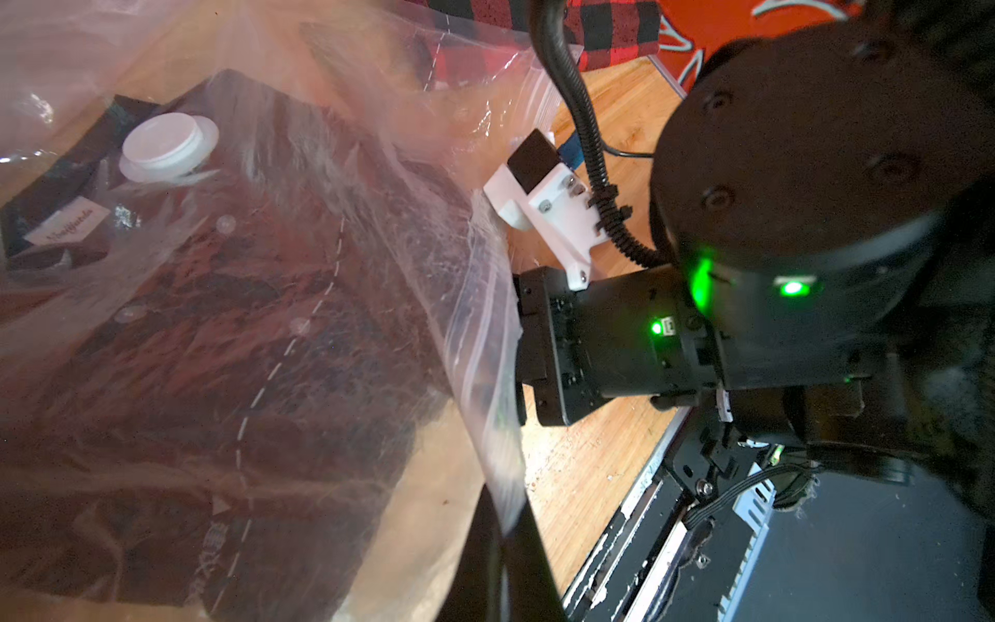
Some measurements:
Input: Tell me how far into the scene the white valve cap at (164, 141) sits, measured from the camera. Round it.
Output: 0.21 m.
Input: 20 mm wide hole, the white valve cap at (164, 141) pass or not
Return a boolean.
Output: False
